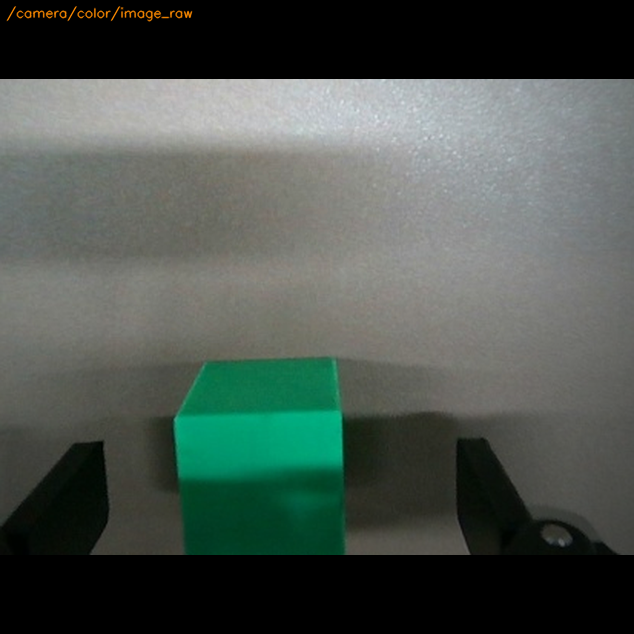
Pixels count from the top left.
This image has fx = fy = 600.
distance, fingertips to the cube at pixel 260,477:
4 cm
